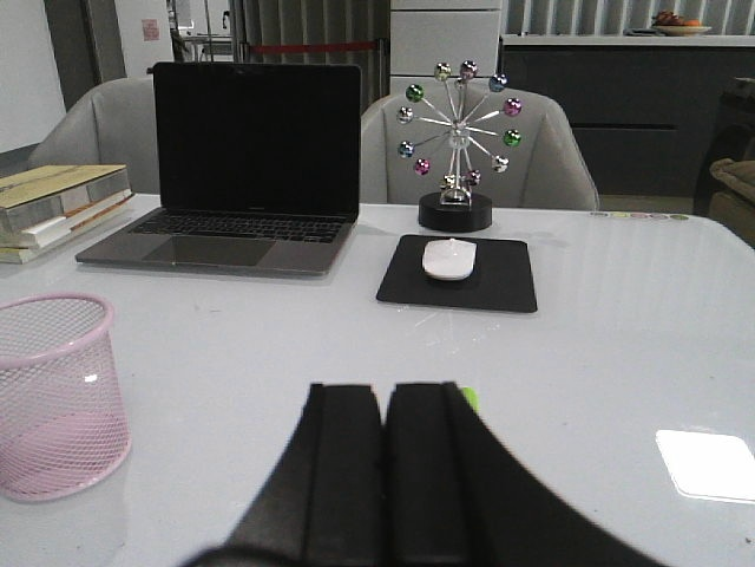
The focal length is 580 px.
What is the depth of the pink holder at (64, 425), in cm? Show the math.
Actual size ≈ 12.5 cm
Edge pixels: (65, 293), (65, 494)
Apparent size = 494 - 293 = 201 px
Distance from the camera = focal length × actual size / apparent size = 580 × 12.5 / 201 = 36.1 cm
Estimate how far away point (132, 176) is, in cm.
121.4
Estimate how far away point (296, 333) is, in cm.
52.8
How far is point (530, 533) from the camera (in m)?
0.07
